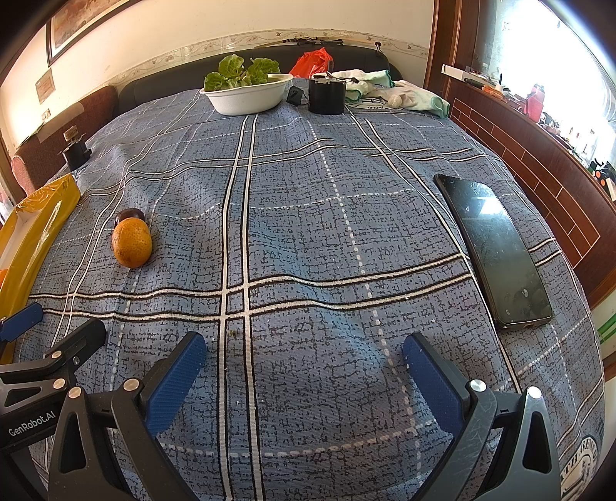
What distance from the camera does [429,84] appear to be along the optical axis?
3.382ft

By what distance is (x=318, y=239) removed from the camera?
0.513 feet

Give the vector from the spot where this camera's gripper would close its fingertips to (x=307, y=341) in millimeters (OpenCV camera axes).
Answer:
(0, 1, -15)

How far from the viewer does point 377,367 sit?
105 millimetres

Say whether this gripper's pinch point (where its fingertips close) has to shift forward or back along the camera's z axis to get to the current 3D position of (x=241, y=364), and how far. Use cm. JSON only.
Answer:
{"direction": "back", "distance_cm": 2.2}

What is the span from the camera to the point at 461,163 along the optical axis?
22.6 centimetres

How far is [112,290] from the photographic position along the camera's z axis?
130 millimetres

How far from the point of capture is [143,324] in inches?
4.62

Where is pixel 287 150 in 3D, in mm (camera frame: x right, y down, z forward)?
(-18, -124, 231)

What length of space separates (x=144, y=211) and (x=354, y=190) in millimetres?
187

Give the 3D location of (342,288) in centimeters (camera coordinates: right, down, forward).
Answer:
(2.2, 1.3, 13.4)

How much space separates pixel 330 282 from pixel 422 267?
0.062 meters

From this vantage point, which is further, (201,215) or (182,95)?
(182,95)

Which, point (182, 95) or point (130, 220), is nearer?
point (130, 220)

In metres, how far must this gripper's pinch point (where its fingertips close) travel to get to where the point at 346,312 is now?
0.025

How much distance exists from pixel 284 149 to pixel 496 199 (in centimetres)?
23.7

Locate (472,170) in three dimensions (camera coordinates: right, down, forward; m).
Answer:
(0.207, -0.117, 0.218)

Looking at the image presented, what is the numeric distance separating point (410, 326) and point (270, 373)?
79 mm

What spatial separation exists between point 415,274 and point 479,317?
0.167 ft

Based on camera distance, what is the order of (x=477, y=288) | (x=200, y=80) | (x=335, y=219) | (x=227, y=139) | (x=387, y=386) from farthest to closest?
(x=200, y=80) > (x=227, y=139) > (x=335, y=219) > (x=477, y=288) > (x=387, y=386)

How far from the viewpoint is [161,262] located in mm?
140

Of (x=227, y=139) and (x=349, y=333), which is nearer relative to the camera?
(x=349, y=333)

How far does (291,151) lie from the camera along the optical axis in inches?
8.97

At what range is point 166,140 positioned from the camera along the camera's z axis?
0.884 feet

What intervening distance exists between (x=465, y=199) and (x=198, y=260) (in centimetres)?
23.0

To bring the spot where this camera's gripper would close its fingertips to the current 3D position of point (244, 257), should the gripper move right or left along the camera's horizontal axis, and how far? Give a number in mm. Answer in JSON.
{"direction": "left", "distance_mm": 38}

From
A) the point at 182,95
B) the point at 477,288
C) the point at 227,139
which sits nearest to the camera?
the point at 477,288
